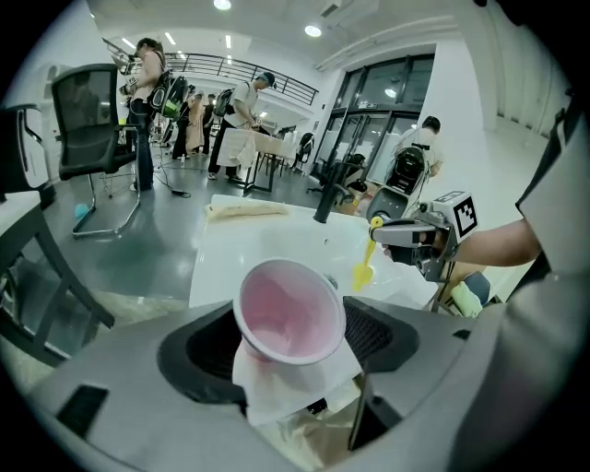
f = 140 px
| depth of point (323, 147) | 4.64 meters |
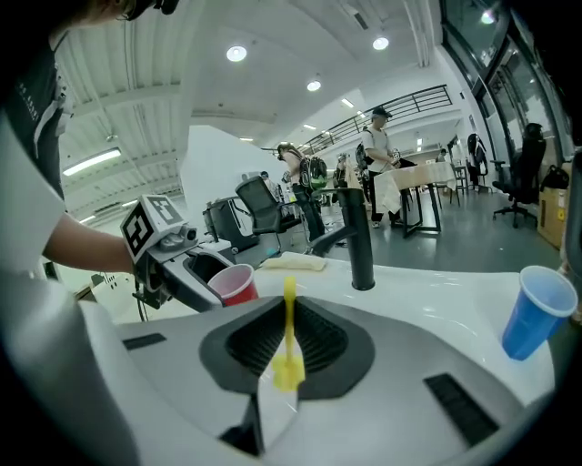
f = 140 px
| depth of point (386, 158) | 1.34 meters |
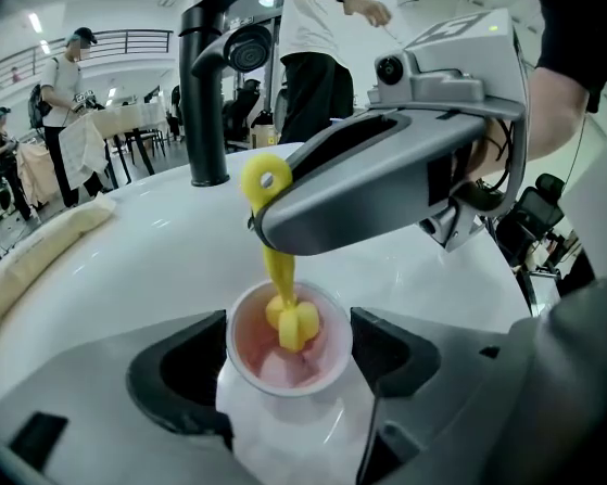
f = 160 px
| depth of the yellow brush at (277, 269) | 0.10 meters |
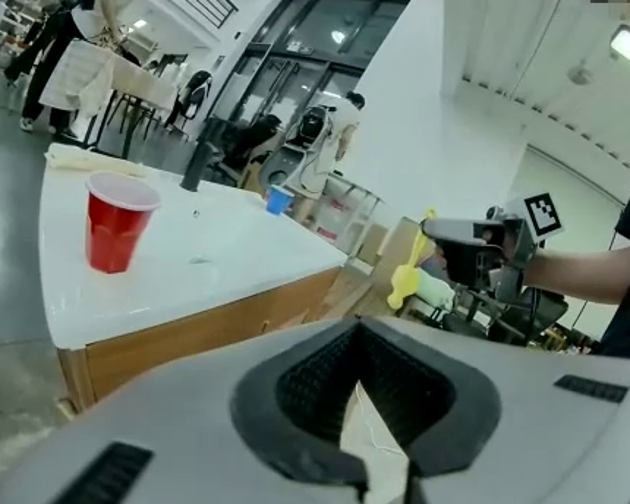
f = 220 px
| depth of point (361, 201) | 2.17 meters |
